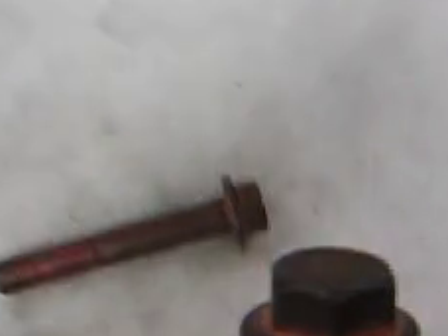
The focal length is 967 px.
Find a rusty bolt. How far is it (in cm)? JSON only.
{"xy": [329, 301], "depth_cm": 10.1}
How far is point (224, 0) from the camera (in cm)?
29.2
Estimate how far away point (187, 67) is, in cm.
28.5
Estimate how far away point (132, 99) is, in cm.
28.1
